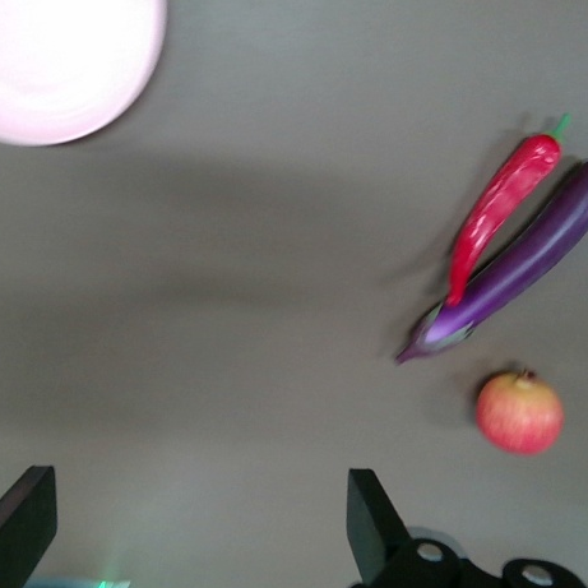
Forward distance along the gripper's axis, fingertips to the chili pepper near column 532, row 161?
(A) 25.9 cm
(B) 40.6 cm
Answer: A
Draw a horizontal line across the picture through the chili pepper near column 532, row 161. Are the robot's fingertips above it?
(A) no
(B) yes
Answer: A
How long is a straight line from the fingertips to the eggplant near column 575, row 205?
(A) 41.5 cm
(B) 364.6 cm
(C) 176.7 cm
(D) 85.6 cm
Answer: A
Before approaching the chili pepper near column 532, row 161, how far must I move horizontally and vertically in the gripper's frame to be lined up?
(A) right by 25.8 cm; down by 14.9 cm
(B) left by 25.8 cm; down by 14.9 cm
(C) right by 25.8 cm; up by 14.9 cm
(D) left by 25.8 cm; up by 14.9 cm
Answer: C
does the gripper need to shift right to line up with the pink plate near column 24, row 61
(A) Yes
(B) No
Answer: B
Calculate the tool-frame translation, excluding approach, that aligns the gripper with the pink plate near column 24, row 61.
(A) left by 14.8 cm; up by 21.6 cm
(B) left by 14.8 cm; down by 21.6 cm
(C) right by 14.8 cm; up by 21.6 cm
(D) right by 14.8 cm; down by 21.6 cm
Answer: A
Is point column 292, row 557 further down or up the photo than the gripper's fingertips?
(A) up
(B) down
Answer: B
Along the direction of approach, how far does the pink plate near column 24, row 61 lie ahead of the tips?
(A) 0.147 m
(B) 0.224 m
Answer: B
